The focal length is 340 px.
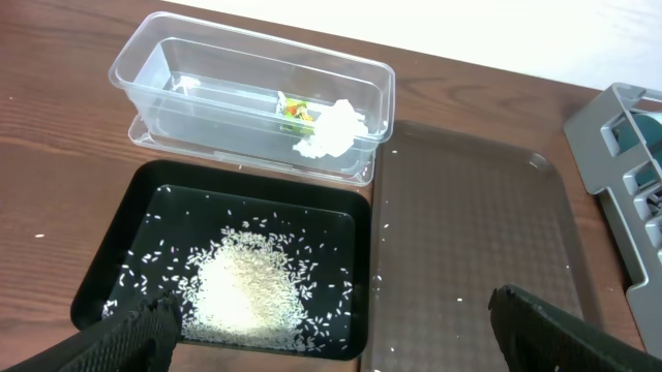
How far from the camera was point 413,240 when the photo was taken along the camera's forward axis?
1.420 feet

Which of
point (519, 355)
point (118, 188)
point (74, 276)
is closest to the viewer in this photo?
point (519, 355)

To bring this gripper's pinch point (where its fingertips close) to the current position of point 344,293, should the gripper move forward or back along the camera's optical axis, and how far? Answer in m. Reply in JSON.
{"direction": "forward", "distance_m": 0.285}

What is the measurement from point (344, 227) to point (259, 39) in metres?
0.268

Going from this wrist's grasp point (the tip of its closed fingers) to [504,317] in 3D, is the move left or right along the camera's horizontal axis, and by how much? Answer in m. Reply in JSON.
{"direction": "right", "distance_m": 0.047}

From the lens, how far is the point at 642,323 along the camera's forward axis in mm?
423

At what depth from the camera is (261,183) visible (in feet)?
1.330

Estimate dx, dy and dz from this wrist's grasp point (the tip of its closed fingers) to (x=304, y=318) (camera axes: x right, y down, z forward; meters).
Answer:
(-0.030, 0.107, 0.263)

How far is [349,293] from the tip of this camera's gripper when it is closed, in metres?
0.300

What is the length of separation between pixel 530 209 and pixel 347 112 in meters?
0.308

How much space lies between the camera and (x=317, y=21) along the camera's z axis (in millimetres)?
618

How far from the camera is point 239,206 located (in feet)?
1.354

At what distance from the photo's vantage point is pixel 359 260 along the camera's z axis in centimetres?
39.7

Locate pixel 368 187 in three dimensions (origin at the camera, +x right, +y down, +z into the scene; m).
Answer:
(0.048, 0.001, 0.465)

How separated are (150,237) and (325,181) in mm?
219

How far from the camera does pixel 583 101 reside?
26.42 inches

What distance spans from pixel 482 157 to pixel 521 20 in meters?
0.273

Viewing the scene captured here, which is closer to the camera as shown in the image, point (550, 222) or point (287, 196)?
point (287, 196)

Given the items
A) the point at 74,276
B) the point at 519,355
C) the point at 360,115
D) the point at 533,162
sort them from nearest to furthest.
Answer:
the point at 519,355, the point at 74,276, the point at 360,115, the point at 533,162

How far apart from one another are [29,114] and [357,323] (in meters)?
0.489

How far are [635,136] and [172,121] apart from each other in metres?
0.638

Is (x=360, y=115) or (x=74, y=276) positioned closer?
(x=74, y=276)

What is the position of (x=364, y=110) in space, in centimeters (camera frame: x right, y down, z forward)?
(4.5, -11.3, 49.2)

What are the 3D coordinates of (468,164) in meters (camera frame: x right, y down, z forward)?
(0.209, -0.034, 0.521)

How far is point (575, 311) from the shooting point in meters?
0.421

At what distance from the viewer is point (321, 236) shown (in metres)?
0.412

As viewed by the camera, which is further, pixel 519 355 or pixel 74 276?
pixel 74 276
